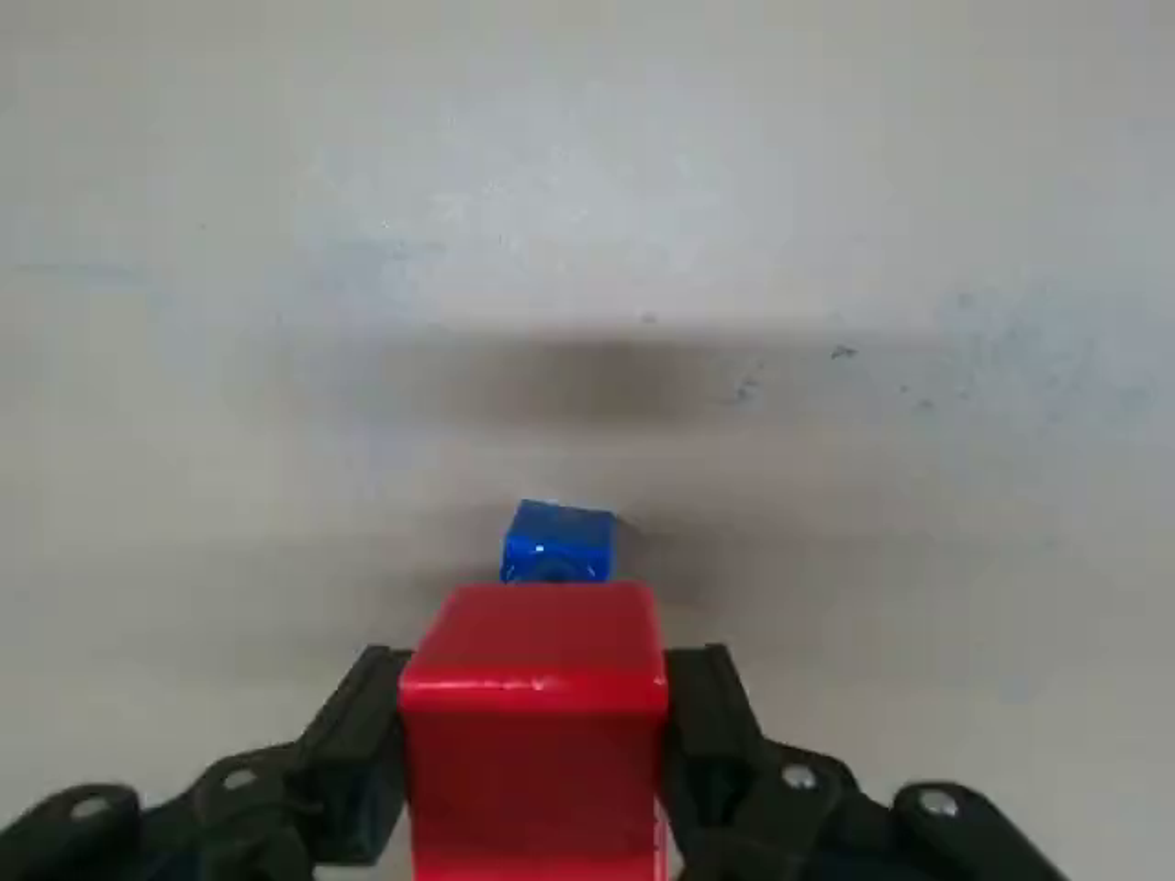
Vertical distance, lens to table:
22.3 cm.
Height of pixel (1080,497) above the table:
0.0 cm.
